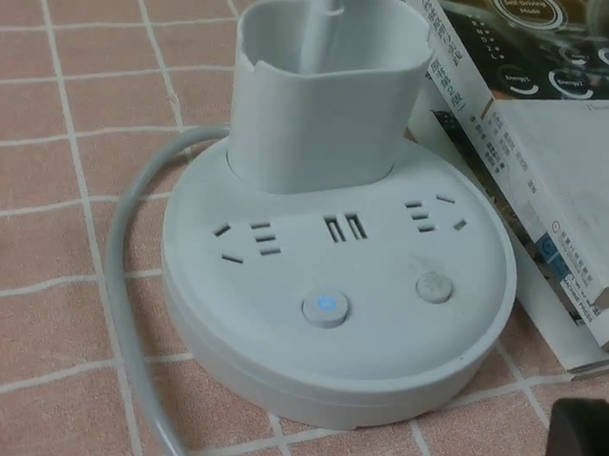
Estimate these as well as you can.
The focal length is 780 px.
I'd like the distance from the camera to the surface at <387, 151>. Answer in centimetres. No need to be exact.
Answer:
30 centimetres
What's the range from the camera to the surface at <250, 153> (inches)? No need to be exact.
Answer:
11 inches
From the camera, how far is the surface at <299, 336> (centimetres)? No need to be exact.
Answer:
26 centimetres
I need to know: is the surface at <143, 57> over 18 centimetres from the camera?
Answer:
yep
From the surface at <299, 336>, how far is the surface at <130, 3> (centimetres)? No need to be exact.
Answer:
24 centimetres
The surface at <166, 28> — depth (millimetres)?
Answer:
412 millimetres
